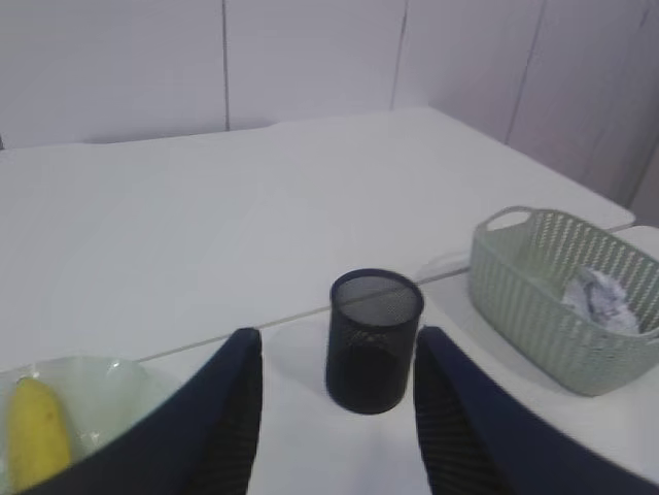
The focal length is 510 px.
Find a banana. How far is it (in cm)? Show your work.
Pixel: (39, 446)
Opposite edges: (8, 435), (67, 433)
Span in the image = √((67 − 8)² + (435 − 433)²) = 59 px
Real span ≈ 4.2 cm
Depth = focal length × real span / span in the image = 510 × 4.2 / 59 = 36.3 cm
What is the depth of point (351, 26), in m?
1.04
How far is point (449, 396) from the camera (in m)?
0.09
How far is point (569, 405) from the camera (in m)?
0.48
